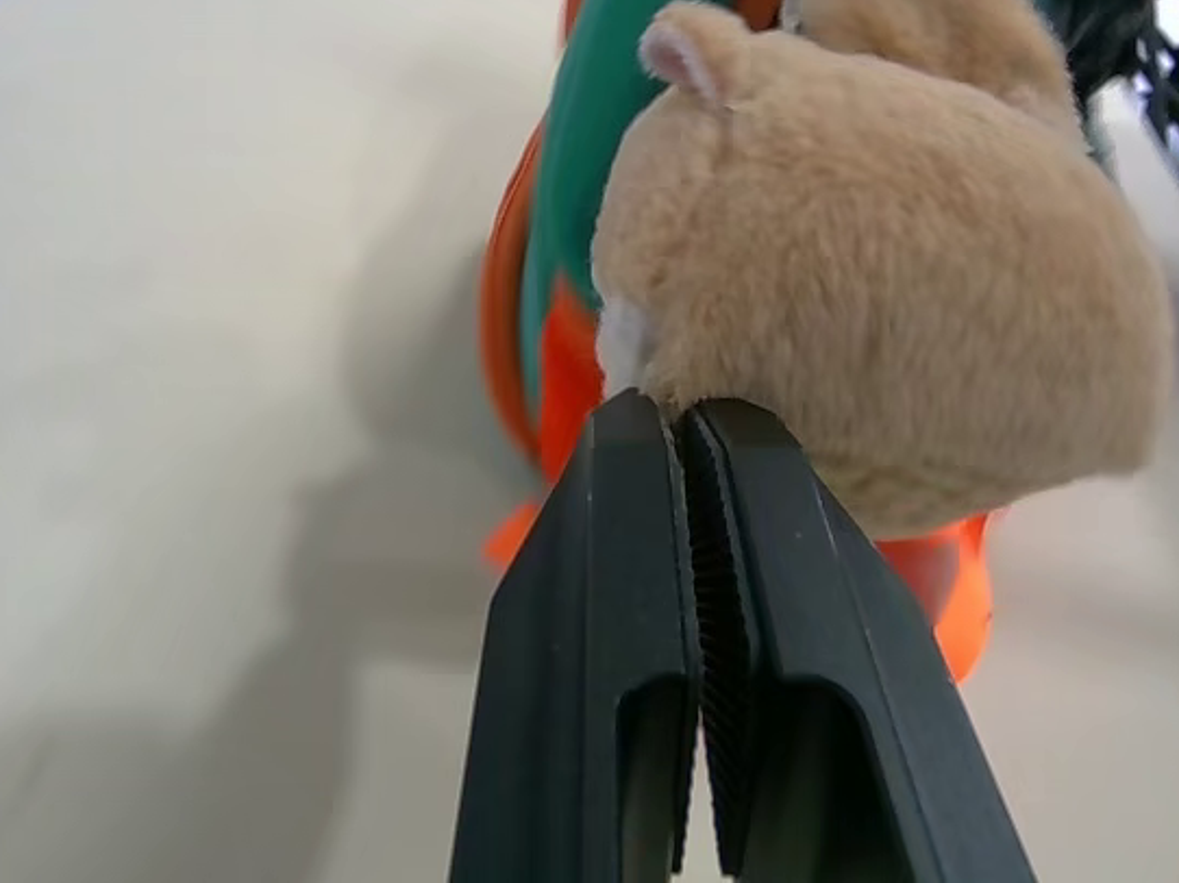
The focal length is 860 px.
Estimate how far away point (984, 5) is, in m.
0.119
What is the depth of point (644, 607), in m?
0.063
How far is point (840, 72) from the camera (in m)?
0.103
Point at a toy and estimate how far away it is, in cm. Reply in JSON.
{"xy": [892, 283], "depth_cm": 9.5}
